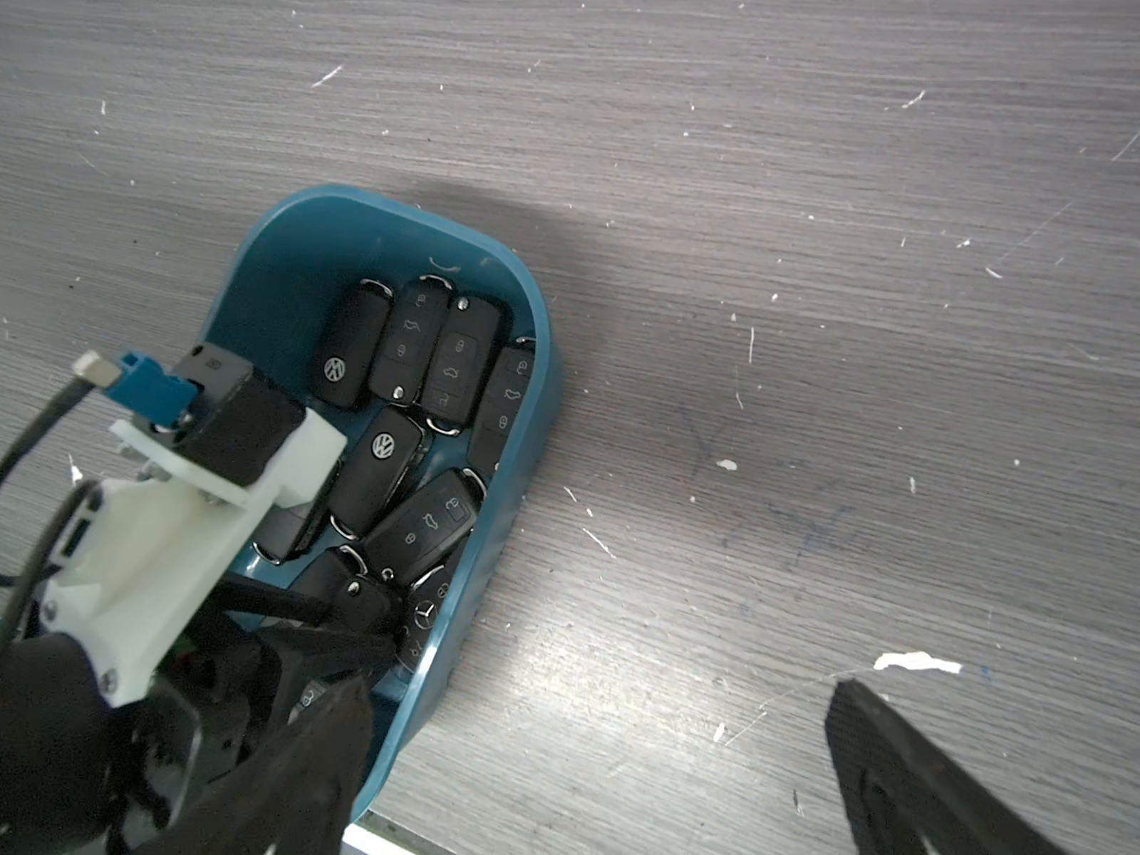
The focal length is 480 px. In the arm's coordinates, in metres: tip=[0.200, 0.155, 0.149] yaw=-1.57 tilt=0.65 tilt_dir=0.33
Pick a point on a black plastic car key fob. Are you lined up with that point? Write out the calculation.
Black plastic car key fob: at (421, 529)
Going straight down, the gripper lands at: (683, 587)
Gap right in the image ≈ -0.125 m
Gap up in the image ≈ 0.024 m
Image right, in the arm's axes = (cos(yaw), sin(yaw)) = (cos(-1.57), sin(-1.57)) = (0.001, -1.000)
Image up, in the arm's axes = (-sin(yaw), cos(yaw)) = (1.000, 0.001)
Move = gap right · image right + gap up · image up = -0.125 · (0.001, -1.000) + 0.024 · (1.000, 0.001) = (0.024, 0.125) m
Target = tip + move = (0.200, 0.155) + (0.024, 0.125) = (0.224, 0.280) m
Distance to move = √(0.024² + 0.125²) = 0.127 m
Lined up (within 0.02 m)? 0.127 ≥ 0.02, so no
